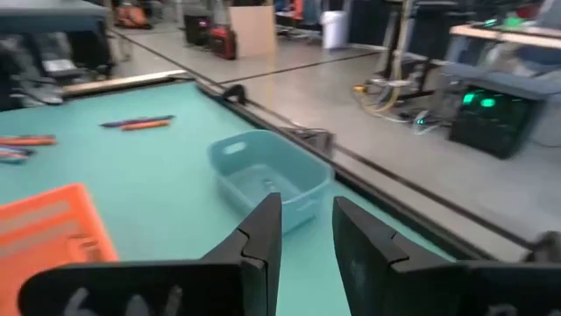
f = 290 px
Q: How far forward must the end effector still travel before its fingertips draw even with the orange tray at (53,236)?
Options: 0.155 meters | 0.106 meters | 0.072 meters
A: 0.155 meters
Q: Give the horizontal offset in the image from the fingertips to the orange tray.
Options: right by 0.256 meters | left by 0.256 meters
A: left by 0.256 meters
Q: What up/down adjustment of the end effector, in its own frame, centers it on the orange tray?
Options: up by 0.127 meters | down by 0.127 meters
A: down by 0.127 meters
